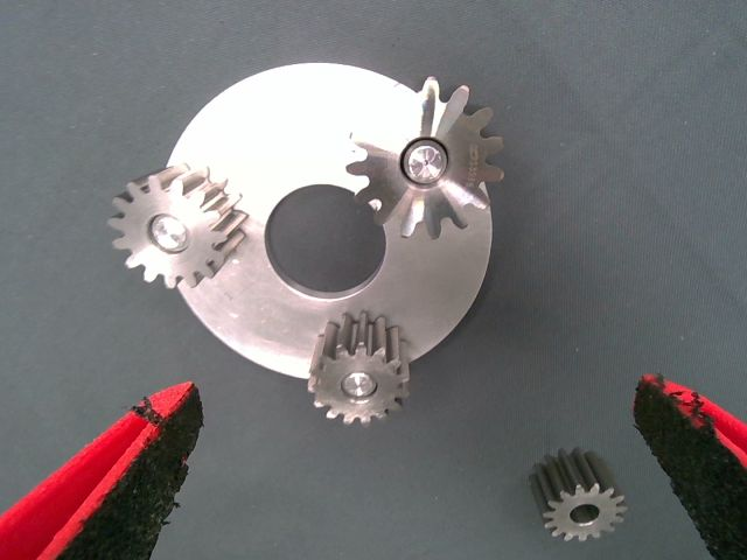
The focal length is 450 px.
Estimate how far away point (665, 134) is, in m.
0.17
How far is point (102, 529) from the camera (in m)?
0.06
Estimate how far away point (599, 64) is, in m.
0.16
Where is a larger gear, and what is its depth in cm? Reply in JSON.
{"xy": [358, 378], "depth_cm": 18.2}
